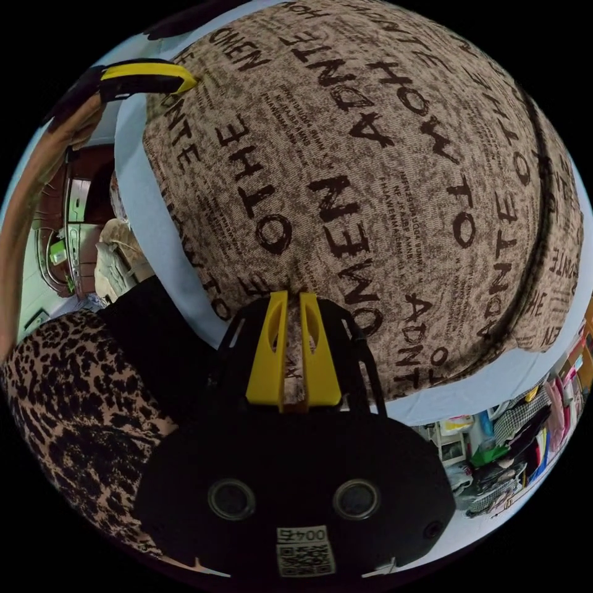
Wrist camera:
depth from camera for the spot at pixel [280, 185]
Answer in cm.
Estimated at 12 cm.

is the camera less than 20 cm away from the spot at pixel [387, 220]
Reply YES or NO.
YES

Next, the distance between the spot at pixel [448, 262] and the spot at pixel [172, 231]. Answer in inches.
About 12 in apart.

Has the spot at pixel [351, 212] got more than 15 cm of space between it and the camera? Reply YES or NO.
NO

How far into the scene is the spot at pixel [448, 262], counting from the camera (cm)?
Its depth is about 12 cm.

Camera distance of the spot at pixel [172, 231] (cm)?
I'd estimate 18 cm.

